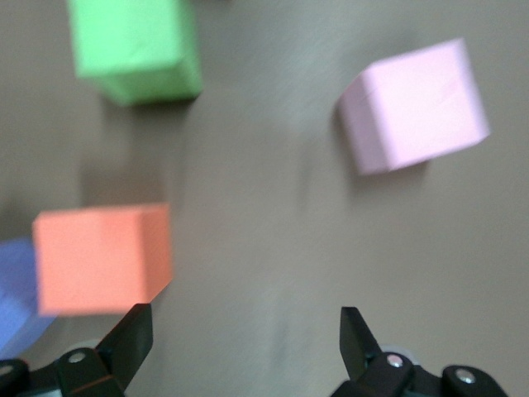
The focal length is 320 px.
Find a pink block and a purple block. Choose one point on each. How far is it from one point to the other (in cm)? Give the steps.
Pink block: pixel (412, 109), depth ≈ 19.4 cm
Purple block: pixel (22, 326), depth ≈ 19.5 cm
Offset across the image ≈ 27.2 cm
Depth offset = 19.5 - 19.4 = 0.1 cm
Total distance = √(offset across the image² + depth offset²) = √(27.2² + 0.1²) = 27.2 cm
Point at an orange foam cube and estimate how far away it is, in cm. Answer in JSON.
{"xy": [103, 258], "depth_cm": 19.3}
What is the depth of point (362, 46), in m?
0.251
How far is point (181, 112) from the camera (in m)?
0.249
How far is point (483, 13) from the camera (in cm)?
25.2
